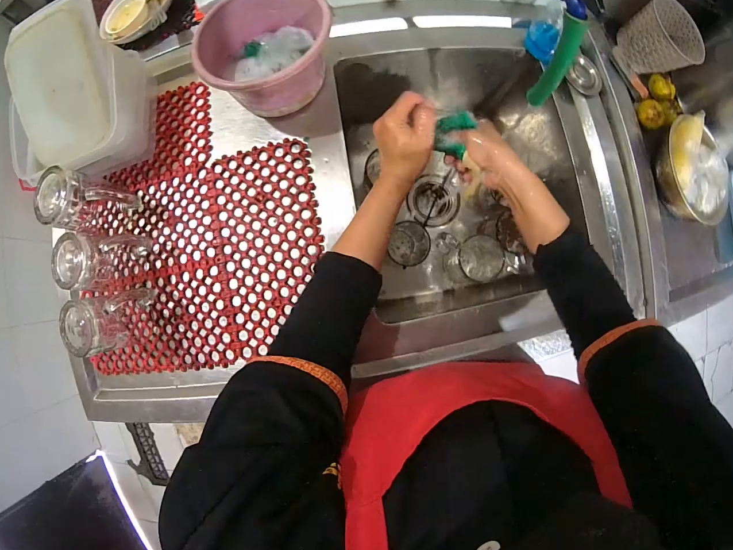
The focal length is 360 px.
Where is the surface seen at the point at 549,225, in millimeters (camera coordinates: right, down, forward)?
(196, -52, 342)

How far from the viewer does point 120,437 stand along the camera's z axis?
1343mm

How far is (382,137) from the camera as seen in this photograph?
38.4 cm

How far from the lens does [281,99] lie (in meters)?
0.389

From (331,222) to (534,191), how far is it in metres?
0.259

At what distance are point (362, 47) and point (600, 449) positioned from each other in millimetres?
568

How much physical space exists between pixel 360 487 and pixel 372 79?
2.021 feet

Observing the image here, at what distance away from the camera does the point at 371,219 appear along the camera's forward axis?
0.382 m

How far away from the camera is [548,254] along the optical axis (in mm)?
349

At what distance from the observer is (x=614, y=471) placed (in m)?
0.157

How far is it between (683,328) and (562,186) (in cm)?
155.0

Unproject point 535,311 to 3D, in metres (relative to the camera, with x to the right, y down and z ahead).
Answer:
(0.244, 0.056, 0.471)

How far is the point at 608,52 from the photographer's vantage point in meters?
0.412

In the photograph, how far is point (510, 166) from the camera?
1.168ft

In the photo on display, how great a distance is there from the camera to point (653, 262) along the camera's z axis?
43.3 cm

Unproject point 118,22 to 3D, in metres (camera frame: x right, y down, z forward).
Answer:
(-0.483, -0.467, 0.416)

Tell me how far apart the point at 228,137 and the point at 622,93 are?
0.645m

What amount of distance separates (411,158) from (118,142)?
1.241 ft
